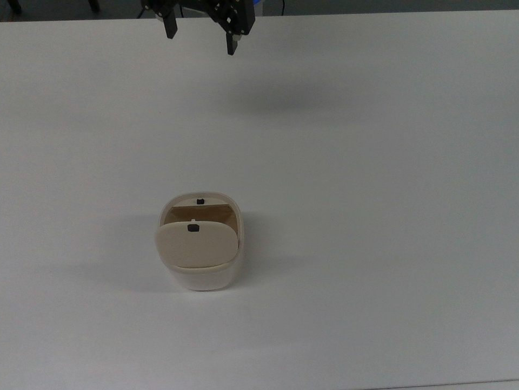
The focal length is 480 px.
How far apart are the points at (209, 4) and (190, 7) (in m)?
0.035
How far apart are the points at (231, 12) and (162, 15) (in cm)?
9.4
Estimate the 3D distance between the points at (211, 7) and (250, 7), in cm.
4.8
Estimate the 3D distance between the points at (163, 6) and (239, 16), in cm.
10.7
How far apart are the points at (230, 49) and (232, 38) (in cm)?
1.7
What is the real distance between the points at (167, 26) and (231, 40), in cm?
9.2
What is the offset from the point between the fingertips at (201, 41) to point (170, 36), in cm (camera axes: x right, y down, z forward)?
-4.3, -0.6, -0.3
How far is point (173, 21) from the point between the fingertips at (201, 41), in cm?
4.6
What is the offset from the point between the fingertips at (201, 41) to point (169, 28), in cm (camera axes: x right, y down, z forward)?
-4.2, -1.3, -1.5
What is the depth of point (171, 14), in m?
0.649
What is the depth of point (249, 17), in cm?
61.6
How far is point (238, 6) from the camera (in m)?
0.581
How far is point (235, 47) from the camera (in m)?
0.649
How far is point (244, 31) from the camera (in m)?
0.613
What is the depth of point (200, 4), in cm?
58.9
